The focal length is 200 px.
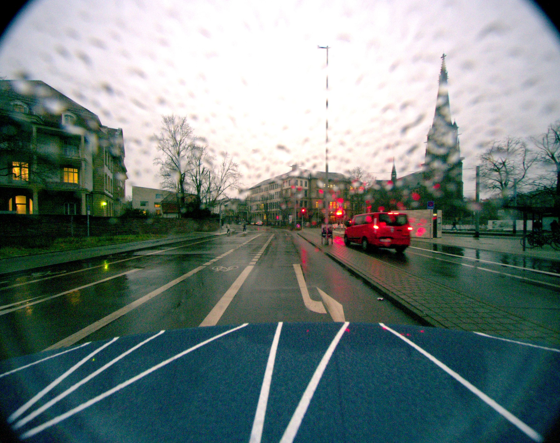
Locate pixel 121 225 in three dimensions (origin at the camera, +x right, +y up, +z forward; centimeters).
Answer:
(-1910, -23, 2361)

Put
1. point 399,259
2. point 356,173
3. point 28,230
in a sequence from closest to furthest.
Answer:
1. point 399,259
2. point 28,230
3. point 356,173

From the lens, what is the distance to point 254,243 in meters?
16.2

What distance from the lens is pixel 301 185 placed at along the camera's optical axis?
3144 inches

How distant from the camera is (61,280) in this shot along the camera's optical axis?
6406 millimetres

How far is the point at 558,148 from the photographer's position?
3681 cm

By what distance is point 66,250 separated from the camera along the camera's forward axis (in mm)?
11248

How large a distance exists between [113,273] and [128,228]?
70.0ft

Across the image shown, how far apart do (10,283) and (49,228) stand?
65.6 ft

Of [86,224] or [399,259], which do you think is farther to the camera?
[86,224]

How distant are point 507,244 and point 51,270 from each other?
26935 mm

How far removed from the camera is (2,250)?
32.9 ft

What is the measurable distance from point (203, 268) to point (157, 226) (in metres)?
23.8

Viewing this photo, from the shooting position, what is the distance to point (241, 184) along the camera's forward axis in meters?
36.3

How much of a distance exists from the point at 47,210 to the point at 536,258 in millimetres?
49049

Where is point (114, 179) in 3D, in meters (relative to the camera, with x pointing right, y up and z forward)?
(-34.60, 9.11, 40.78)

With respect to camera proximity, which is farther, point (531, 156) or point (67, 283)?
point (531, 156)

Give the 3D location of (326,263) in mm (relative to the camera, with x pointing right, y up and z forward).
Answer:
(1836, -1587, 7903)

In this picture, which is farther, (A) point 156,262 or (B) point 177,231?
(B) point 177,231

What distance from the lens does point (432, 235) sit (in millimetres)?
18295

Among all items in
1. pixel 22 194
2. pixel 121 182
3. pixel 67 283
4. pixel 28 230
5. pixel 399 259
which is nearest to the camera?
pixel 67 283

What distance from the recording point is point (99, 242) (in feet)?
47.0

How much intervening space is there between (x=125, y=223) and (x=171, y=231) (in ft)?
18.4
